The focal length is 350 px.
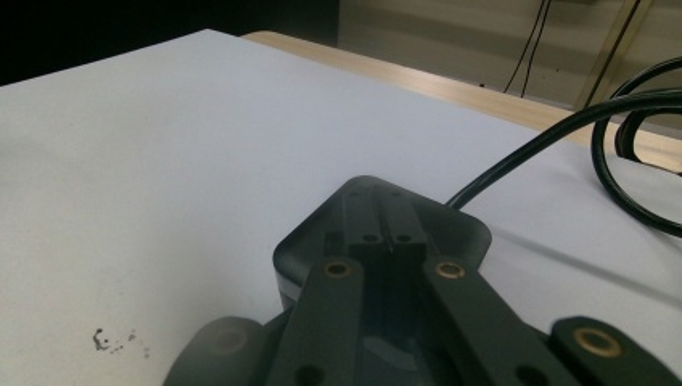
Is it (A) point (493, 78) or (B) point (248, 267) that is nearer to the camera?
(B) point (248, 267)

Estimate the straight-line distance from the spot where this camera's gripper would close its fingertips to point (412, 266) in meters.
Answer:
0.036

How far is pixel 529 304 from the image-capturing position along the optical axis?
0.163m

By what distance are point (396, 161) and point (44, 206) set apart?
0.231 m

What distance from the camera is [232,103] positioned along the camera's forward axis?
321 mm

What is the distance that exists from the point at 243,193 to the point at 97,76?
28.1cm

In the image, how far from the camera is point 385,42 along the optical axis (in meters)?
1.485

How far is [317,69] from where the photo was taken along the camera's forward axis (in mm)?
378

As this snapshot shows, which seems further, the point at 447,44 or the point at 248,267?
the point at 447,44

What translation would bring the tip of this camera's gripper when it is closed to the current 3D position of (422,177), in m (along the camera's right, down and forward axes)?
(0.046, -0.016, 0.123)

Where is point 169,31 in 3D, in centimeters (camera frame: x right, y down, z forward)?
(-36.7, -34.7, 74.7)

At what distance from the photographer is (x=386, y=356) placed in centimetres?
8.2

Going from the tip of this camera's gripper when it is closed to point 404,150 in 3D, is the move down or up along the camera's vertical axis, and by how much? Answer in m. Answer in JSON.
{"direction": "up", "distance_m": 0.038}

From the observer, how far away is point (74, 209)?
216 millimetres

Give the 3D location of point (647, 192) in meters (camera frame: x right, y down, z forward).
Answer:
(0.198, 0.000, 0.223)

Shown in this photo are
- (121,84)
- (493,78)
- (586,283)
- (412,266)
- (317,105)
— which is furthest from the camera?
(493,78)

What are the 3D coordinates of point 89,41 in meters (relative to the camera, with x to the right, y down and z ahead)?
(-0.464, -0.280, 0.641)

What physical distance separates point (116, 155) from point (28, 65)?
52.1 cm

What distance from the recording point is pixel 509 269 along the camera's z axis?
179mm

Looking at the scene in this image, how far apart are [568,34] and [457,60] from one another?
363mm

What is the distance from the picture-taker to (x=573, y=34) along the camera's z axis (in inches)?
43.30

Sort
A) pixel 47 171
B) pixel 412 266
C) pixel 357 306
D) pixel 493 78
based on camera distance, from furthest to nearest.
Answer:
pixel 493 78 → pixel 47 171 → pixel 412 266 → pixel 357 306

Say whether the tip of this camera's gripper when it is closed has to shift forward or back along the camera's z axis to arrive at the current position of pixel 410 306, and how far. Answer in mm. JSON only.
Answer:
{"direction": "back", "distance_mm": 34}

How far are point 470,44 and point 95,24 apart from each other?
3.807 ft

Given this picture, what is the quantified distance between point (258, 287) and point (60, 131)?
0.246 metres

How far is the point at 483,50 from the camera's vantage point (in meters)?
1.272

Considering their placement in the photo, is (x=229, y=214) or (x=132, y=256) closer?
(x=132, y=256)
